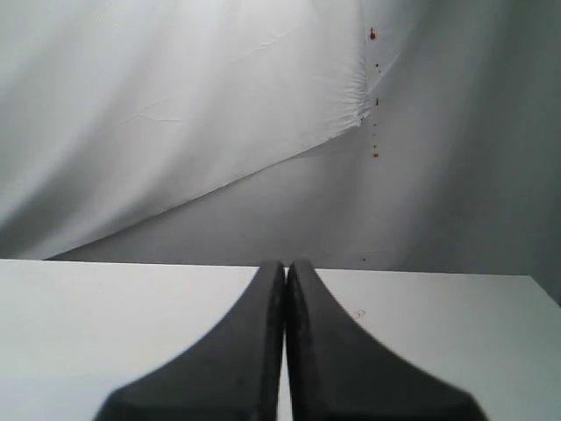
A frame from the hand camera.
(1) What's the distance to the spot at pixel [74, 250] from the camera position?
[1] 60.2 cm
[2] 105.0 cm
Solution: [2] 105.0 cm
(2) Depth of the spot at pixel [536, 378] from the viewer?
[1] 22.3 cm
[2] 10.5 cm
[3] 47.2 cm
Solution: [3] 47.2 cm
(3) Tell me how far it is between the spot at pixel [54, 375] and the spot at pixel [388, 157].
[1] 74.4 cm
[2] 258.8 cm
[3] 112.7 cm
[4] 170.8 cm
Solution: [1] 74.4 cm
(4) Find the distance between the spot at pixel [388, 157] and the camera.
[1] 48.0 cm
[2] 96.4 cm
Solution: [2] 96.4 cm
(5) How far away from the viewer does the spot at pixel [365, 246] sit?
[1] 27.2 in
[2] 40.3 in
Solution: [2] 40.3 in
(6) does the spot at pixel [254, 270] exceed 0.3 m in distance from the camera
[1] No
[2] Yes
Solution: [2] Yes
